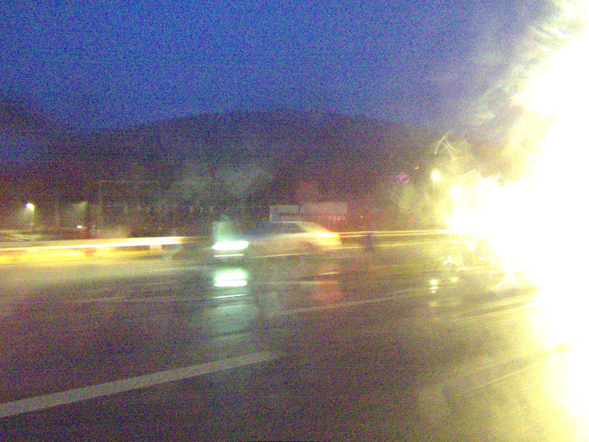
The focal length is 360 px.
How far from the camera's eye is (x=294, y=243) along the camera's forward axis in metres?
13.4

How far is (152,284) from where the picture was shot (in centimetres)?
808

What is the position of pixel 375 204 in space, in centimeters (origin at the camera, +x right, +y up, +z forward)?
(230, 46, 1045)

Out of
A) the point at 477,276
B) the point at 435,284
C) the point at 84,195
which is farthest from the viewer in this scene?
the point at 84,195

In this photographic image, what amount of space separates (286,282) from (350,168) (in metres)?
4.02

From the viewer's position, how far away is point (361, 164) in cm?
1053

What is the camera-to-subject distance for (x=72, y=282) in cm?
808

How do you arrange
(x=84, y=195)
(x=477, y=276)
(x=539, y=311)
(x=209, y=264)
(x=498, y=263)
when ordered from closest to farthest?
1. (x=539, y=311)
2. (x=477, y=276)
3. (x=209, y=264)
4. (x=498, y=263)
5. (x=84, y=195)

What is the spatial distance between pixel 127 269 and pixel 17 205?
8216 cm

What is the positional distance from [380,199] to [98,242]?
10563mm

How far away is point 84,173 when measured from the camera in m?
34.9

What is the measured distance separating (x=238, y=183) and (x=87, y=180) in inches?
998

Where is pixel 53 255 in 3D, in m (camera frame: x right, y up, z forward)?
(-8.74, -1.21, 12.85)

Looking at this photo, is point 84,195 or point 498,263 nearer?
point 498,263

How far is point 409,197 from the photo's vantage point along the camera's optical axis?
36.1 meters

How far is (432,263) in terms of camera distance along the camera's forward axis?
11.4 m

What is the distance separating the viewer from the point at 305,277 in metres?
9.33

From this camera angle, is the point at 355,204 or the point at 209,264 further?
the point at 209,264

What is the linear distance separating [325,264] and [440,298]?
4.72 metres

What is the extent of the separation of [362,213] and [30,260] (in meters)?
11.4

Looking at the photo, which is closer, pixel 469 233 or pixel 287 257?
pixel 287 257

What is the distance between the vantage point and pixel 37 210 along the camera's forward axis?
75212 millimetres

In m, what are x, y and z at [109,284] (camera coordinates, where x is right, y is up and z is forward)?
(-4.14, -1.37, 7.97)
